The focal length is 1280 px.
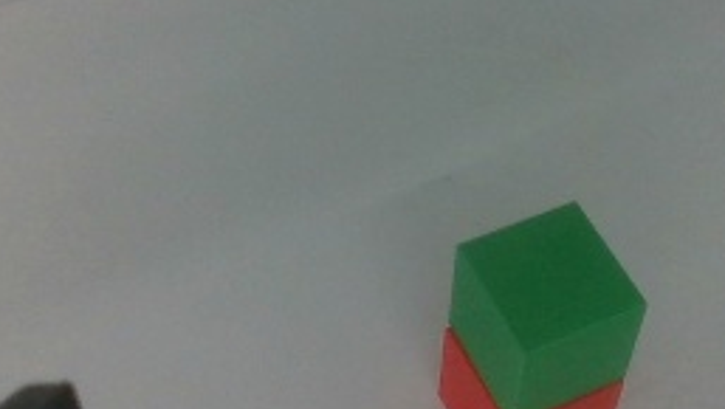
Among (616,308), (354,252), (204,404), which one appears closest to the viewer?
(616,308)

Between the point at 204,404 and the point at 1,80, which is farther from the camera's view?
the point at 1,80

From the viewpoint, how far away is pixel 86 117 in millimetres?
655

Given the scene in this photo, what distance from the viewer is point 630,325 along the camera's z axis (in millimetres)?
447

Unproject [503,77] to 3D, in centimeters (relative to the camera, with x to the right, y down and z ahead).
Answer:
(7.5, -6.8, 67.4)

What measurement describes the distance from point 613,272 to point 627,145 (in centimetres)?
20.3

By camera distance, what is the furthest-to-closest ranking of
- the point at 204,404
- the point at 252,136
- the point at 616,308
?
the point at 252,136 → the point at 204,404 → the point at 616,308

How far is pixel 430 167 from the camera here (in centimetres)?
63.4

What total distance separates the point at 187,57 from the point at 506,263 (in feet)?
0.951

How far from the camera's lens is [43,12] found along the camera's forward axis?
2.312ft

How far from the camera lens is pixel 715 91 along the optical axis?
660mm

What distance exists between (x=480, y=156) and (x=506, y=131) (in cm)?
2.2

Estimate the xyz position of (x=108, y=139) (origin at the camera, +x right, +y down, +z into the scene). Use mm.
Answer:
(-126, -33, 646)

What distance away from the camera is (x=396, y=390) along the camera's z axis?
550 mm

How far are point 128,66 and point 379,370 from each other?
0.754 feet

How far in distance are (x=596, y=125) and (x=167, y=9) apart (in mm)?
244

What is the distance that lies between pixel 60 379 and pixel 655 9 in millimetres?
374

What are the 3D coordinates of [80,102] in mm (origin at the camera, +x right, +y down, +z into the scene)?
(-143, -52, 663)

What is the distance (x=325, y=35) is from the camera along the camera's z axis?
27.37 inches

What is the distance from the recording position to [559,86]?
26.32 inches

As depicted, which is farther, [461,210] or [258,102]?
[258,102]

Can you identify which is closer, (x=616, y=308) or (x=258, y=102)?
(x=616, y=308)

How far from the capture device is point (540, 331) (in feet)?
1.419
